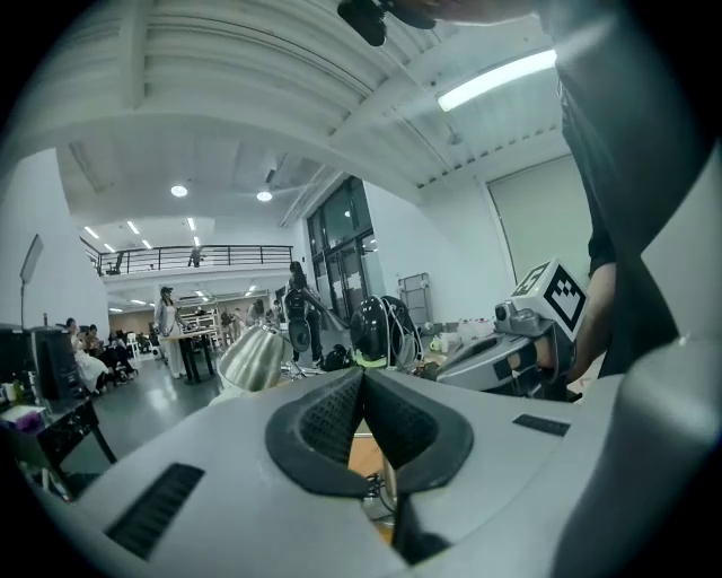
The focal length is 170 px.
Prompt: Is the spot at pixel (289, 244) less than 920cm from the camera? Answer yes or no.
Response: Yes

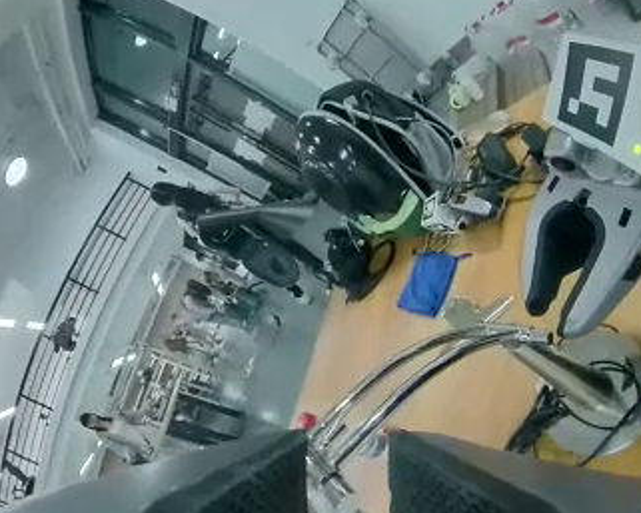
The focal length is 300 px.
Prompt: Is the spot at pixel (414, 10) less than 94cm from the camera? Answer yes or no.
Response: No

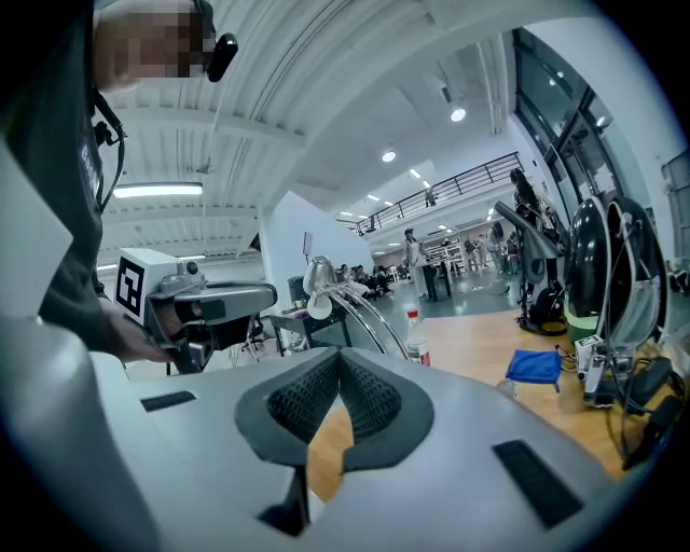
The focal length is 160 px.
Prompt: Is the spot at pixel (237, 212) less than 500cm from the camera? Answer yes or no.
Response: Yes

